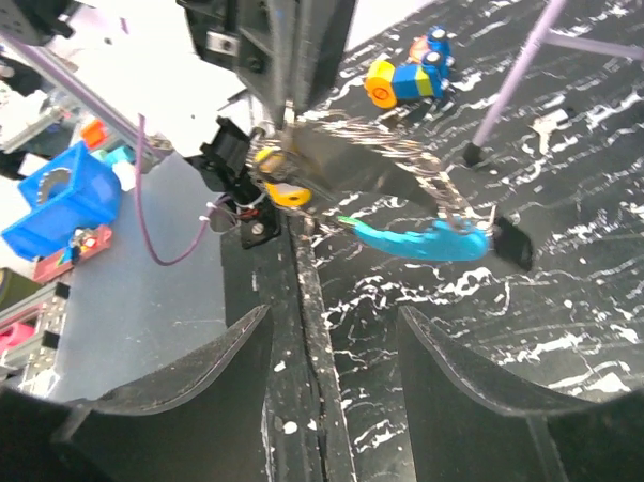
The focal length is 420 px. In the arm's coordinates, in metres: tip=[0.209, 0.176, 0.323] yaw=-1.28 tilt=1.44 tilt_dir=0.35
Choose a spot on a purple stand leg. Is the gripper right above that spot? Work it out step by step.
Purple stand leg: pixel (515, 75)
Where the gripper would land: (479, 443)
Gap right in the image ~ 0.114 m
Gap up in the image ~ 0.336 m
Image right, in the arm's axes = (cos(yaw), sin(yaw)) = (cos(-1.28), sin(-1.28)) = (0.287, -0.958)
Image up, in the arm's axes = (-sin(yaw), cos(yaw)) = (0.958, 0.287)
Move = gap right * image right + gap up * image up = 0.114 * (0.287, -0.958) + 0.336 * (0.958, 0.287) = (0.355, -0.013) m
Target = tip + move = (0.209, 0.176) + (0.355, -0.013) = (0.564, 0.163) m
Distance to move = sqrt(0.355**2 + (-0.013)**2) = 0.355 m
Lined up (within 0.02 m)? 0.355 >= 0.02, so no
